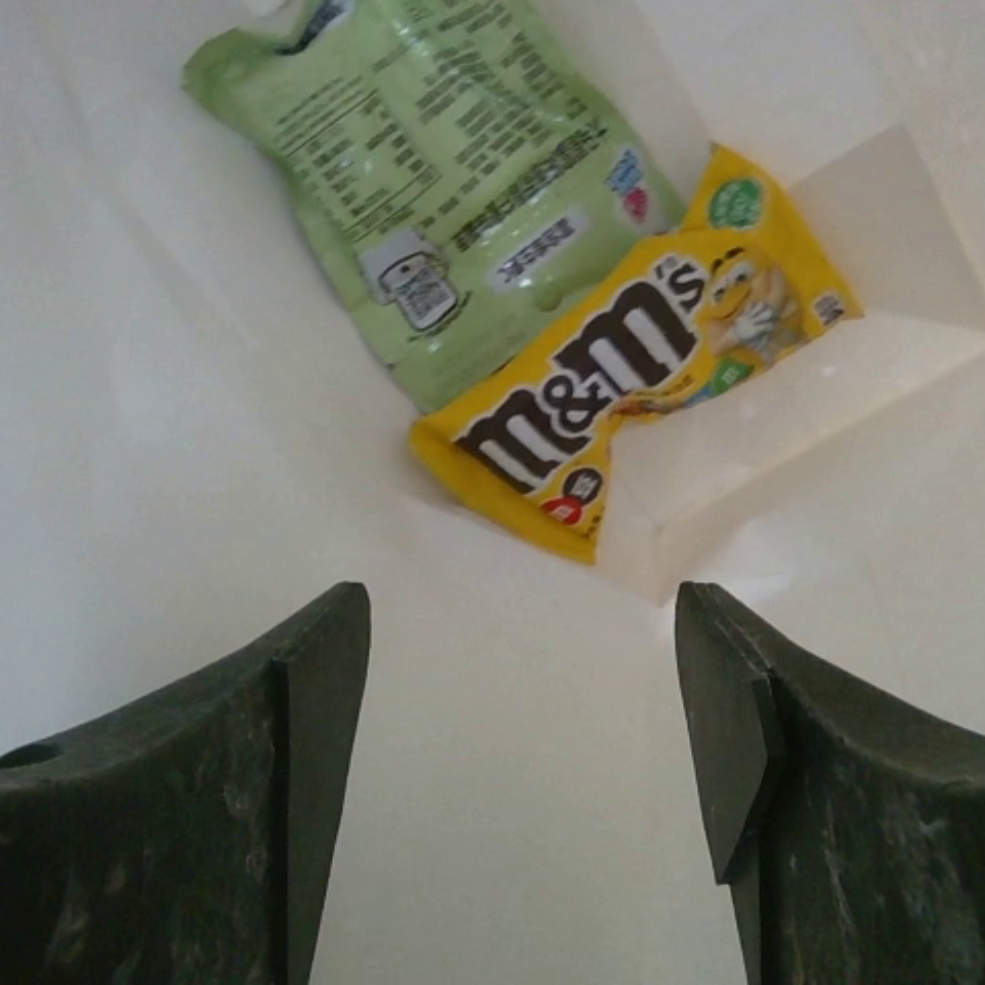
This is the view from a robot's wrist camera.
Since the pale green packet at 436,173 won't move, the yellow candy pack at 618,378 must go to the left in the image to meet it.
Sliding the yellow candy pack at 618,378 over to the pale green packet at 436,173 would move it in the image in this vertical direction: up.
